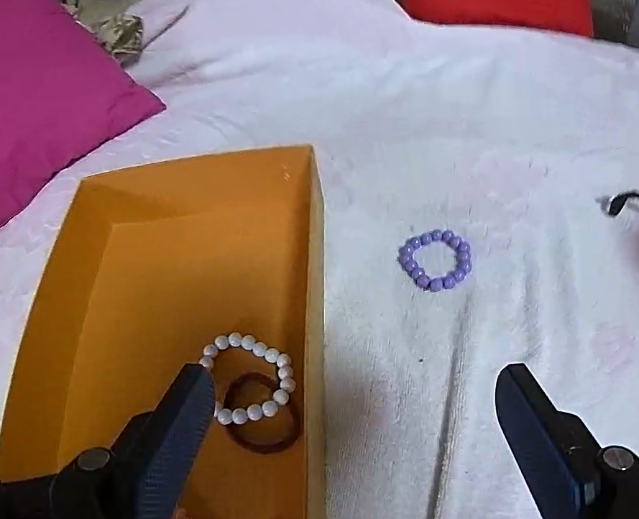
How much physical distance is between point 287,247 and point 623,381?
0.262 metres

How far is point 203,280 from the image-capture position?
0.324 metres

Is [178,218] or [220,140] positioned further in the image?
[220,140]

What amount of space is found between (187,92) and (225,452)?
502mm

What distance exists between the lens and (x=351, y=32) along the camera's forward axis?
1.907 feet

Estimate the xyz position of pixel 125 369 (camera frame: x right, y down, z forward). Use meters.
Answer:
(-0.140, 0.078, 0.287)

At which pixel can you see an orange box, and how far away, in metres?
(93, 248), 0.340 metres

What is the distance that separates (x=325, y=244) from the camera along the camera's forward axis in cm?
34.4

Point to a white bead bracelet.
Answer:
(251, 379)

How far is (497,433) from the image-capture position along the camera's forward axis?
0.764 feet

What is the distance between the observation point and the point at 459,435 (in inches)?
9.35

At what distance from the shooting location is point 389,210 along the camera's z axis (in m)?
0.360

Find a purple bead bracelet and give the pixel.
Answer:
[435, 259]

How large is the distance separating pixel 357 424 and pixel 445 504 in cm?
7.2

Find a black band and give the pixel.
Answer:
(630, 203)

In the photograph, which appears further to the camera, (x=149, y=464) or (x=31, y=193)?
(x=31, y=193)

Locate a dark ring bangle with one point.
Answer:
(272,433)

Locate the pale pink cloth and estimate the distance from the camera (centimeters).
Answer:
(496, 106), 44.7 centimeters

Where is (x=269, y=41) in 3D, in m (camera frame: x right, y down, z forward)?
(-0.077, -0.317, 0.585)

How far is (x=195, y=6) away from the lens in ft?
1.973

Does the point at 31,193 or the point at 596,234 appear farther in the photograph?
the point at 31,193

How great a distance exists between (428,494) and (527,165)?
0.991 ft

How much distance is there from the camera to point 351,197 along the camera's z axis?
0.375 metres
